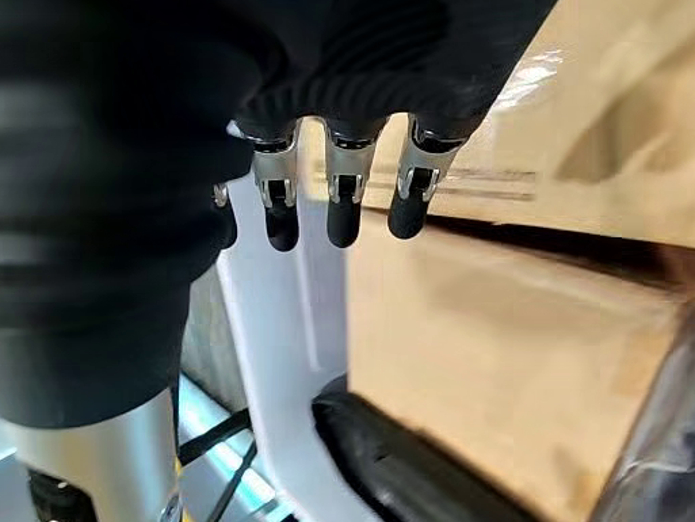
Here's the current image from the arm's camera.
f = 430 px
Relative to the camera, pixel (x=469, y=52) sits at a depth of 77 mm.
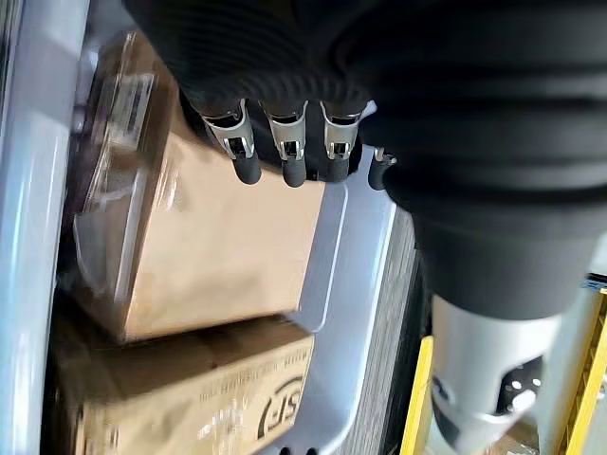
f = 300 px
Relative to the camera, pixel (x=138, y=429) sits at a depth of 286 mm.
